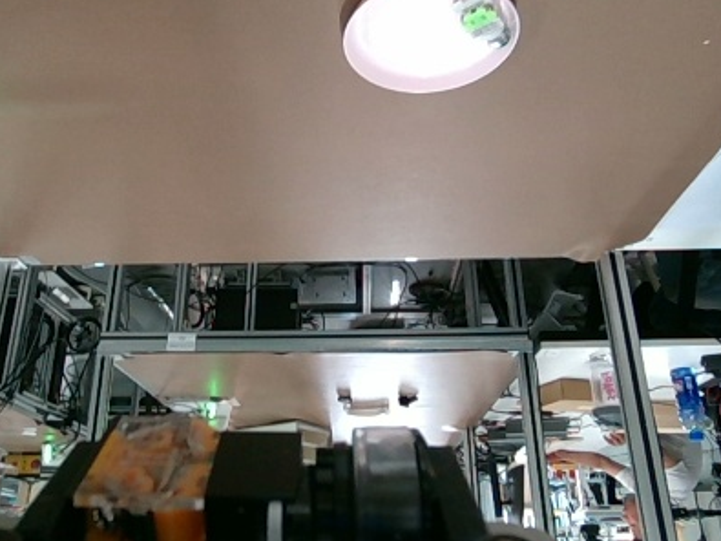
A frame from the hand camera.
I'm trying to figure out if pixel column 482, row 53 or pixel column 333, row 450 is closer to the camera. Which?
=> Pixel column 333, row 450.
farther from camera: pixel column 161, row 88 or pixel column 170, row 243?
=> Pixel column 170, row 243.
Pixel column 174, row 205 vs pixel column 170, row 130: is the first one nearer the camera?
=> No.
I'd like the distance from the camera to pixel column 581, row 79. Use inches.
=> ~33.2 inches.
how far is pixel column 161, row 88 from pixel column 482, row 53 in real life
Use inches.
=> ~14.9 inches.
